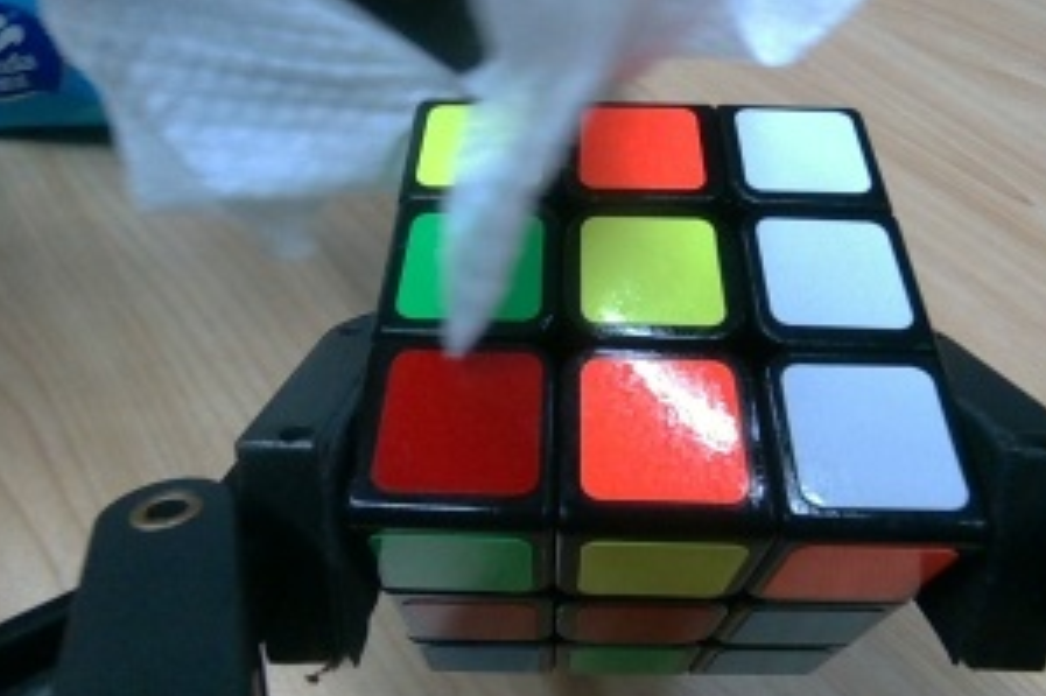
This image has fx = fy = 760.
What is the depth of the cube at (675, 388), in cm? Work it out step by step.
True size ≈ 5.5 cm
Edge pixels: (369, 388), (946, 388)
Apparent size = 946 - 369 = 577 px
Depth = focal length * true size / apparent size = 760 * 5.5 / 577 = 7.2 cm
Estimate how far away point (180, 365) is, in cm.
18.6
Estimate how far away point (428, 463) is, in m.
0.067
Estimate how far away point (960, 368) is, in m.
0.081
